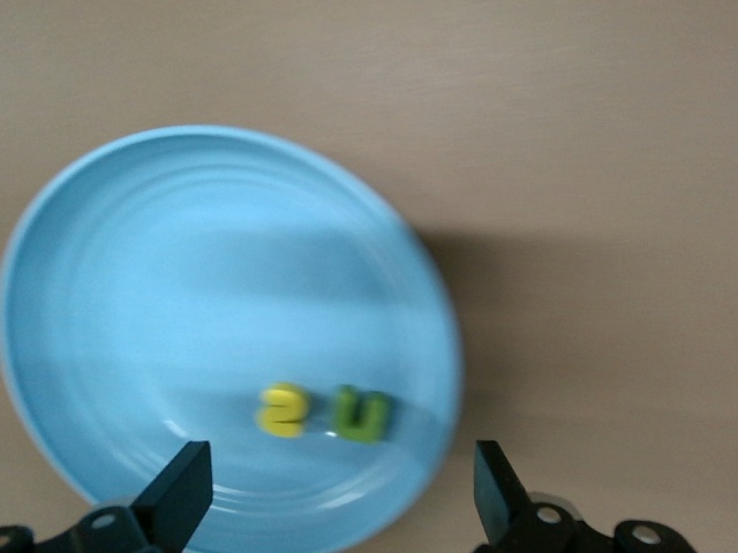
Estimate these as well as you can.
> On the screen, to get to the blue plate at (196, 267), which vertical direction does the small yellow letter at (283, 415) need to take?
up
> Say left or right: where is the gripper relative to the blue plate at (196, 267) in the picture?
right
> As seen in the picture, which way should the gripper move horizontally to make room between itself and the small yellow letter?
right
